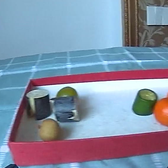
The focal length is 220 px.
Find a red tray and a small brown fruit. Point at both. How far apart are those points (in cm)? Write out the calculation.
Red tray: at (129, 146), depth ≈ 22.4 cm
Small brown fruit: at (49, 129), depth ≈ 24.4 cm
Offset across the image ≈ 8.9 cm
Depth offset = 24.4 - 22.4 = 2.0 cm
Total distance = sqrt(offset across the image^2 + depth offset^2) = sqrt(8.9^2 + 2.0^2) = 9.1 cm
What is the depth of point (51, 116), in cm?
31.3
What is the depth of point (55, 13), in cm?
81.3
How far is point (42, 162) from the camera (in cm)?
22.4
